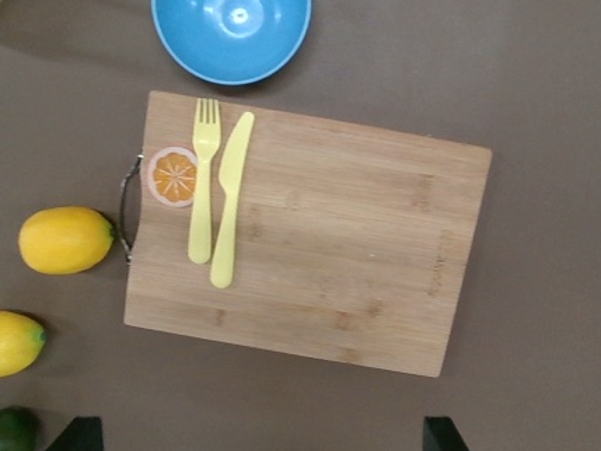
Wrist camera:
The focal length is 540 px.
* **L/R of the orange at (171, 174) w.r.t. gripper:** Left.
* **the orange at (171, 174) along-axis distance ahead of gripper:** 36 cm.
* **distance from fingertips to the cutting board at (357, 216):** 38 cm.
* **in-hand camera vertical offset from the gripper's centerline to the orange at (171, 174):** Up: 8 cm.
